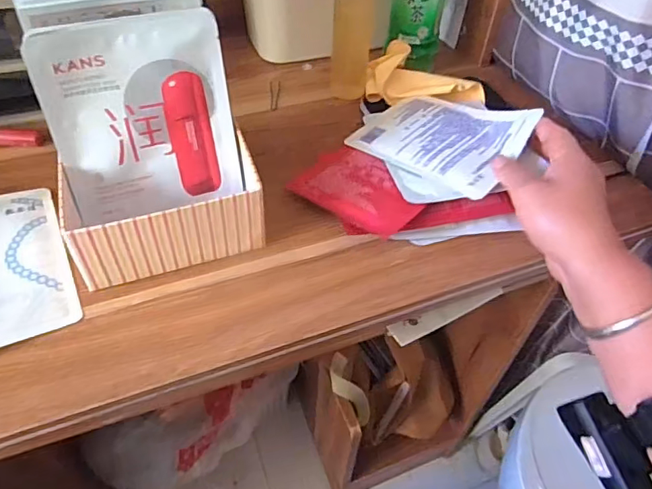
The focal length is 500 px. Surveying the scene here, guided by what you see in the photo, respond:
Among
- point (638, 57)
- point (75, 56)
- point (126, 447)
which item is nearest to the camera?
point (75, 56)

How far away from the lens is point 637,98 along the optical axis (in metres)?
0.449

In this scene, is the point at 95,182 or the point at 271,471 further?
the point at 271,471

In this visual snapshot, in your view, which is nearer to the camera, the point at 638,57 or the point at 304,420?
the point at 638,57

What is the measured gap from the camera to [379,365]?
856 mm

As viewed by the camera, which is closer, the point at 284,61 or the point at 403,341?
the point at 403,341

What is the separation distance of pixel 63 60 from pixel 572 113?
49.3 cm

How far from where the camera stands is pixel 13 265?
0.391m

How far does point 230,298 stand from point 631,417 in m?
0.283

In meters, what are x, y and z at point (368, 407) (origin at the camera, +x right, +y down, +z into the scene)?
(0.066, 0.255, 0.815)

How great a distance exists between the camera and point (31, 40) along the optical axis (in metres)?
0.325

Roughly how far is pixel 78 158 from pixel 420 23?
38.5cm

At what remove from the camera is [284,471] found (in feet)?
3.271

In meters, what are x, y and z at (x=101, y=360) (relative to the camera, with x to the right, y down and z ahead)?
(-0.156, 0.079, 0.352)

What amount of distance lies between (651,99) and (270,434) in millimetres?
875

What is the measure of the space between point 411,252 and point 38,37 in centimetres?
32.4

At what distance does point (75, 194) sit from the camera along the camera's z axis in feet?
1.295

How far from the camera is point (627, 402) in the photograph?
0.333 m

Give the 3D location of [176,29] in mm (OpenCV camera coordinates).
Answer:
(-111, -160, 356)

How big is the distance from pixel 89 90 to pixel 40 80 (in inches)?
1.26

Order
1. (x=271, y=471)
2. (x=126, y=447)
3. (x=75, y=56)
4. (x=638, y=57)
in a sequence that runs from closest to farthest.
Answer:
(x=75, y=56) → (x=638, y=57) → (x=126, y=447) → (x=271, y=471)

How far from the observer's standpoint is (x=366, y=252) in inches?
16.60

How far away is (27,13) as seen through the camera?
0.324 m
